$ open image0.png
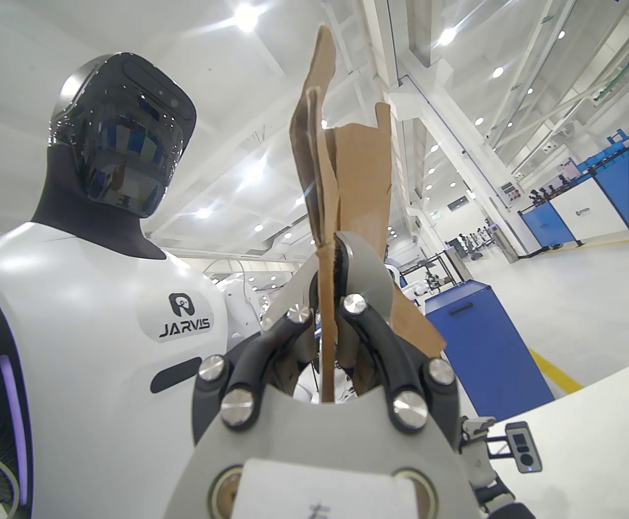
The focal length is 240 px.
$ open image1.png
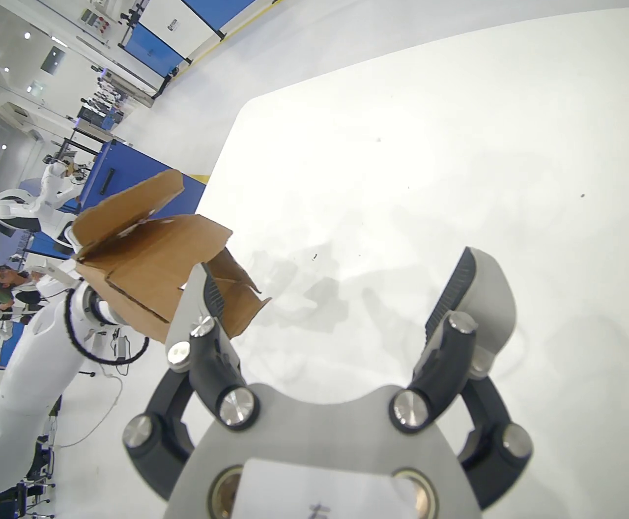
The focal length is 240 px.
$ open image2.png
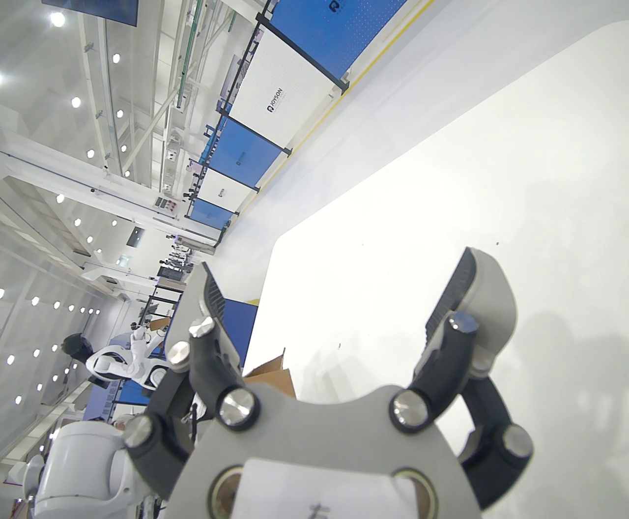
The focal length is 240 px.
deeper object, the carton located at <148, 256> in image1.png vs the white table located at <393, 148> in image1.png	the white table
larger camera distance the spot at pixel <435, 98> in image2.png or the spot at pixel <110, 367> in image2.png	the spot at pixel <110, 367> in image2.png
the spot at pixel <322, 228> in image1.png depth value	0.38 m
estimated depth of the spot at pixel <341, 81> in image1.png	0.46 m
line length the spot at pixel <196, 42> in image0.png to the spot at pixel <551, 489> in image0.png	4.12 m
